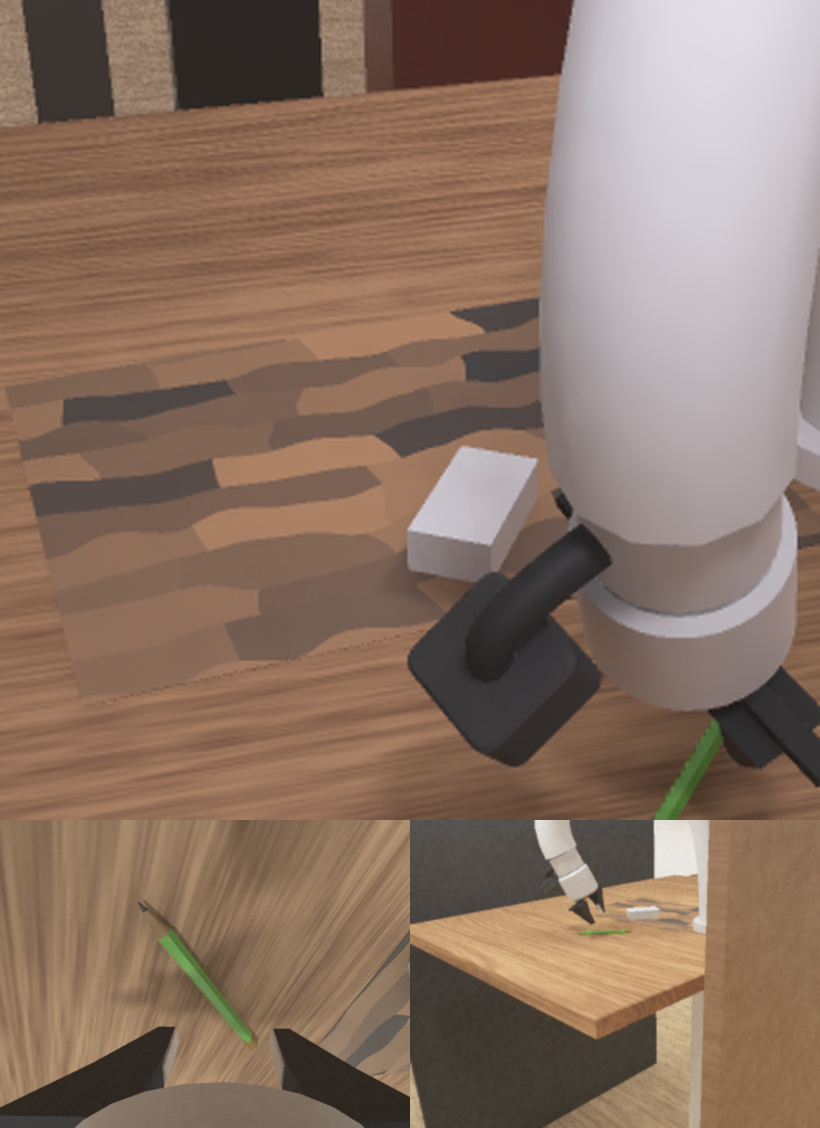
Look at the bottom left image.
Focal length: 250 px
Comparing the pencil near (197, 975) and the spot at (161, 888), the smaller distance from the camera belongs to the spot at (161, 888).
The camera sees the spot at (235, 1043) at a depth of 16.9 centimeters.
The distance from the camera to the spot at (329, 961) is 13.5 centimeters.
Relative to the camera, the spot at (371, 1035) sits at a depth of 20.3 centimeters.
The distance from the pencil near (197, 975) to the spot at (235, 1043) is 7.6 centimeters.
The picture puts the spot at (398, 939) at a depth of 13.4 centimeters.
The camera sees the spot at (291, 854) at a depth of 9.3 centimeters.
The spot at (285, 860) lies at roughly 9.4 centimeters from the camera.
